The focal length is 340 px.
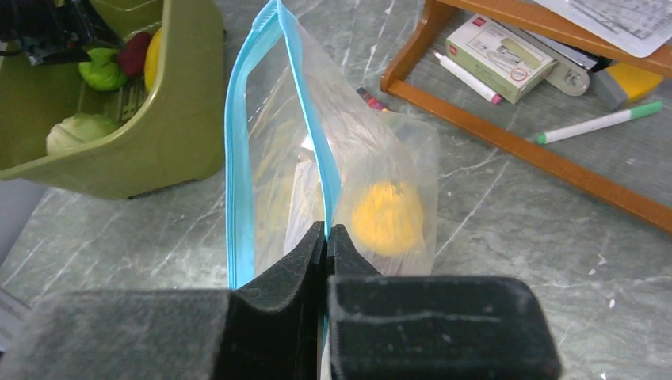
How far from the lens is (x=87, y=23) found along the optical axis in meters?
0.46

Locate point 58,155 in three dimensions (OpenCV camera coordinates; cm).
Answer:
(-30.8, -3.6, 36.9)

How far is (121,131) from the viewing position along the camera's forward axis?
0.35 metres

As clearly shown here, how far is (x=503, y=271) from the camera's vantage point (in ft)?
1.20

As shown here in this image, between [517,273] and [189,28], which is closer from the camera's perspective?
[517,273]

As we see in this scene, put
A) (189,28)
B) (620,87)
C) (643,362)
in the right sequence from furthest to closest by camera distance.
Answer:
(189,28) → (620,87) → (643,362)

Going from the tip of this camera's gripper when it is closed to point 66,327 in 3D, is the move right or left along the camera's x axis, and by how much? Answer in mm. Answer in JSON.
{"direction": "left", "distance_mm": 21}

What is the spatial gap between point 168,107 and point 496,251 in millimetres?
397

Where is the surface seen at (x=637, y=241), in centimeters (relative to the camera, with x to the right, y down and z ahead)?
(29.7, 5.4, 34.1)

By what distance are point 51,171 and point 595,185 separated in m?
0.60

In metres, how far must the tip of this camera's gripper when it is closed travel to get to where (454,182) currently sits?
0.30

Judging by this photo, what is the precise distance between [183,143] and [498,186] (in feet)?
1.26

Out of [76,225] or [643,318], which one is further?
[76,225]

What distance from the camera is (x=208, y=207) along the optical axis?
0.50m

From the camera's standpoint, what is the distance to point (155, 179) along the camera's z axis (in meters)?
0.47

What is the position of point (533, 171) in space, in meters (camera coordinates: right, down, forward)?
(0.219, -0.019, 0.391)

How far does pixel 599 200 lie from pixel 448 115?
0.612ft

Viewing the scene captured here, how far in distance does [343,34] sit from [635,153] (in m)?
0.41

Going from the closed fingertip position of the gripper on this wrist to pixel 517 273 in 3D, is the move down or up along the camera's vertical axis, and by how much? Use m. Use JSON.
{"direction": "down", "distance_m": 0.071}

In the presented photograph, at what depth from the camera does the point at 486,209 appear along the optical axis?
1.284 feet

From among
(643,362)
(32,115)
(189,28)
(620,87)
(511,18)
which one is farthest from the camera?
(32,115)

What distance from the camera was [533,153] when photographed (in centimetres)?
37.8

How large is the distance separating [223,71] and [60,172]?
0.860 ft

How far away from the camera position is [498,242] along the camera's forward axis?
37.7cm

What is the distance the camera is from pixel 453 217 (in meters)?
0.40

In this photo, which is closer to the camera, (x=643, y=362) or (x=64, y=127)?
(x=643, y=362)

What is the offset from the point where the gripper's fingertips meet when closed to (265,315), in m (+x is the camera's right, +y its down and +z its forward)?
(-0.004, -0.002, -0.104)
